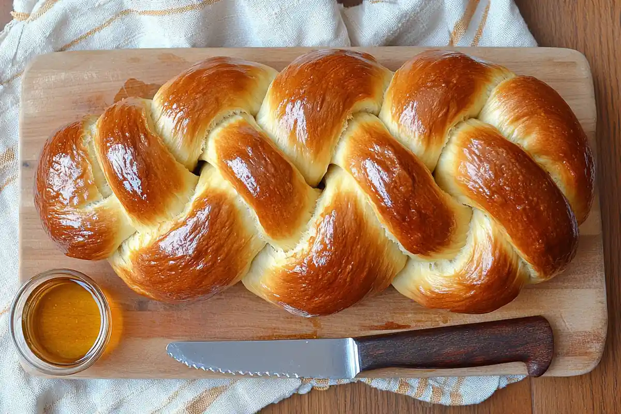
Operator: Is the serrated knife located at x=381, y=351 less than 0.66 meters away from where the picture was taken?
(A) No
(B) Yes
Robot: B
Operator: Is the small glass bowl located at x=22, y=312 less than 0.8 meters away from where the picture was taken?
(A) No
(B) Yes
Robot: B
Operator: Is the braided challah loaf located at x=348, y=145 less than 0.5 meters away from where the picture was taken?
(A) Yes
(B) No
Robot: A
